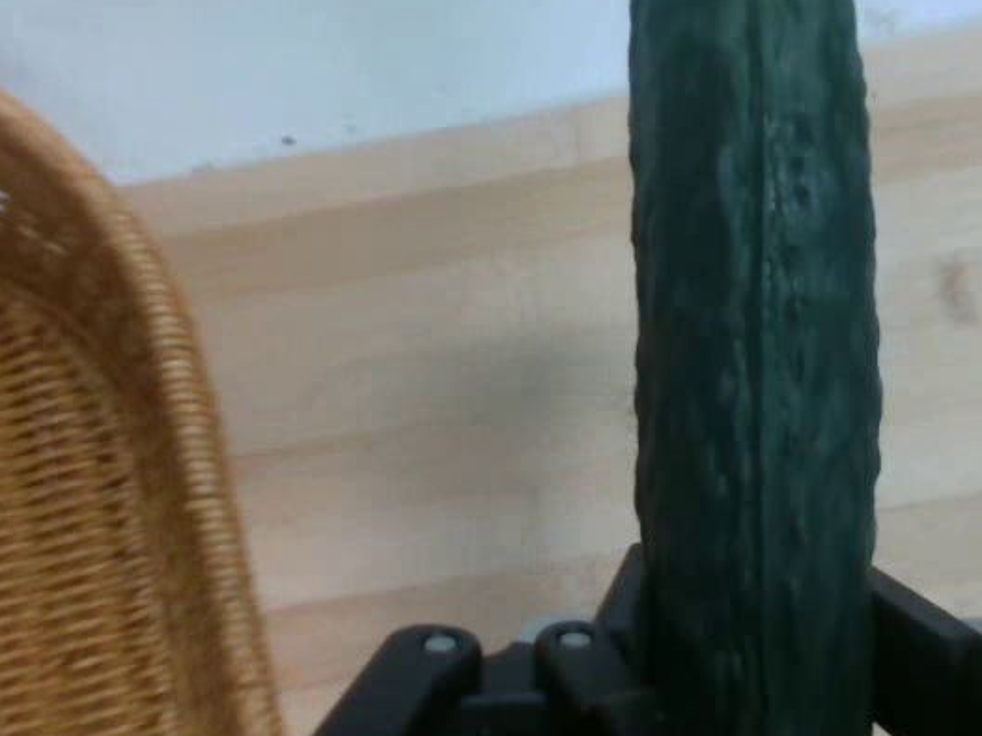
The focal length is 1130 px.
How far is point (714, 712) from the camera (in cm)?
13.7
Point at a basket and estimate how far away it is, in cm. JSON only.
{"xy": [116, 705], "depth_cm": 32.5}
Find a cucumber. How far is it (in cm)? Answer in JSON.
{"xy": [760, 387], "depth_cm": 13.6}
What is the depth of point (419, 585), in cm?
33.1
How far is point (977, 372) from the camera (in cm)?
33.2
